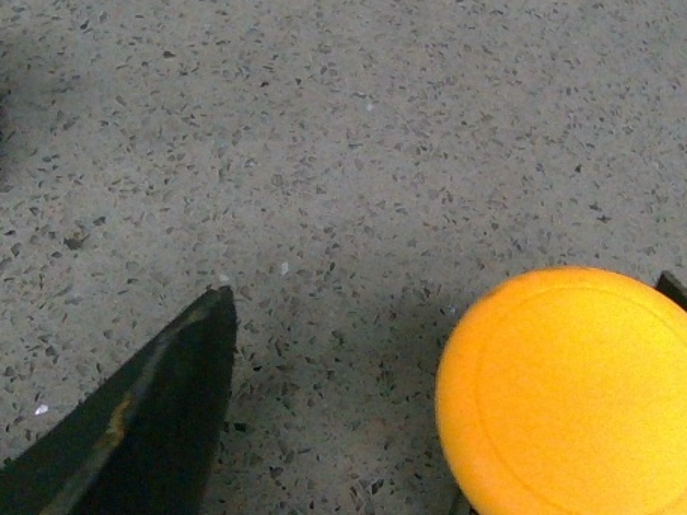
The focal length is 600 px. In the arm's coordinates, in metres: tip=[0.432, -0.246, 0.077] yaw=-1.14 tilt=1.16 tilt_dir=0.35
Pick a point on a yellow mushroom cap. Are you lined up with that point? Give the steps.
Yellow mushroom cap: at (594, 399)
Spot straight below the gripper: (373, 383)
Offset right in the picture: about 0.013 m
Offset up in the picture: about -0.022 m
Picture right, in the arm's axes = (cos(yaw), sin(yaw)) = (cos(-1.14), sin(-1.14)) = (0.418, -0.909)
Picture up, in the arm's axes = (-sin(yaw), cos(yaw)) = (0.909, 0.418)
Move = offset right * picture right + offset up * picture up = 0.013 * (0.418, -0.909) + (-0.022) * (0.909, 0.418) = (-0.015, -0.021) m
Goal = tip + move = (0.432, -0.246) + (-0.015, -0.021) = (0.417, -0.267) m
Distance to move = sqrt((-0.015)^2 + (-0.021)^2) = 0.026 m
Lined up (within 0.02 m)? 0.026 >= 0.02, so no
